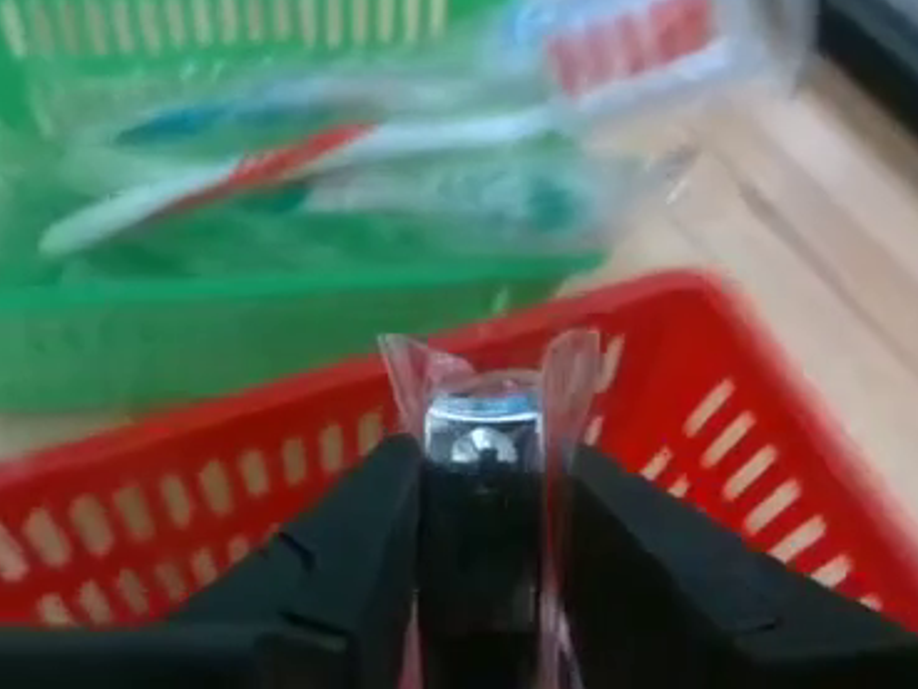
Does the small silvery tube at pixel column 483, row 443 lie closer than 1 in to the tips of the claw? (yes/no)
yes
